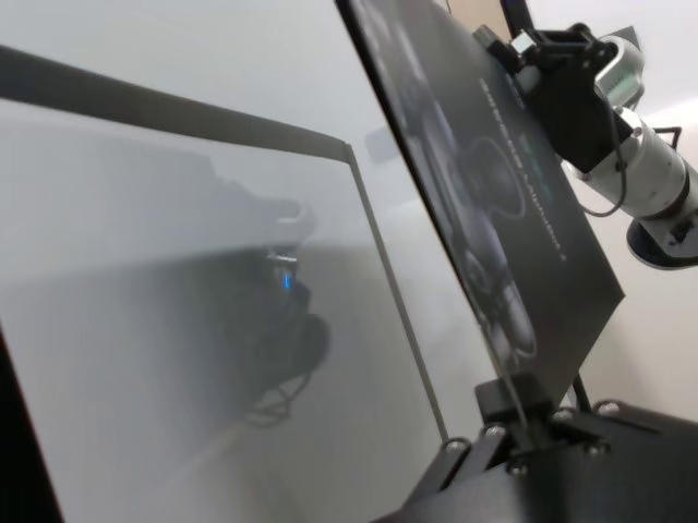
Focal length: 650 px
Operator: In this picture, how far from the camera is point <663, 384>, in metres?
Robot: Looks like 1.464 metres.
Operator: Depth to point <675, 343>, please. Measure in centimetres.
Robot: Approximately 145.6 centimetres.
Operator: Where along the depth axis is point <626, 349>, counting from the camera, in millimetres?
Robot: Its depth is about 1491 millimetres.
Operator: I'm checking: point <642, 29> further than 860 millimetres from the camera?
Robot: yes
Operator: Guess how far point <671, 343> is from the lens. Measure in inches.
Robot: 57.5 inches or so.
